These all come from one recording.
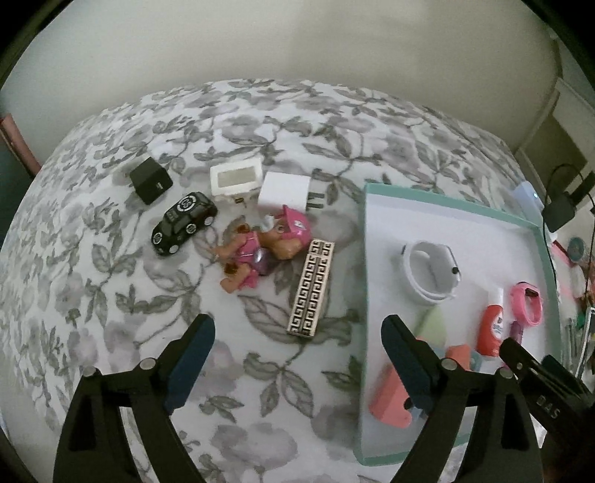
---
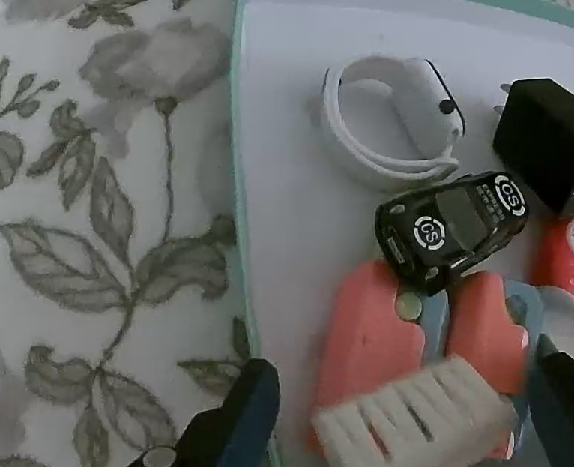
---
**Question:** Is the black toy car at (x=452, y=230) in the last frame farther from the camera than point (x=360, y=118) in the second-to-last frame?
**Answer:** no

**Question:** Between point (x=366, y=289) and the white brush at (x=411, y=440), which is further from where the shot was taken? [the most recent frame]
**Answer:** point (x=366, y=289)

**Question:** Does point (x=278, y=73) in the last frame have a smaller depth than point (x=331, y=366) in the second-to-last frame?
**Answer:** no

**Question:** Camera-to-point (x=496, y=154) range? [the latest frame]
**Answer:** about 196 mm

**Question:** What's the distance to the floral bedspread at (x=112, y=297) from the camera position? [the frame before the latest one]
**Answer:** about 175 mm

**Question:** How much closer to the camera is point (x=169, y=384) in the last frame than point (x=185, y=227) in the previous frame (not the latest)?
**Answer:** 38 mm

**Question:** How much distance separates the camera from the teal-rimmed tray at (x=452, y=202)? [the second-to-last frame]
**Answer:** about 194 mm

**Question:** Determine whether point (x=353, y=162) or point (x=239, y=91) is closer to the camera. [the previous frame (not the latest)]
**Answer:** point (x=353, y=162)

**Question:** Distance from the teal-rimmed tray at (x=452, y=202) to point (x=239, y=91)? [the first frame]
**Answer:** about 386 mm

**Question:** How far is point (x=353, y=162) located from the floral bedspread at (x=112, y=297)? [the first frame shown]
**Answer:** about 304 mm

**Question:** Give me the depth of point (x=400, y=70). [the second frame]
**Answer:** about 170 mm

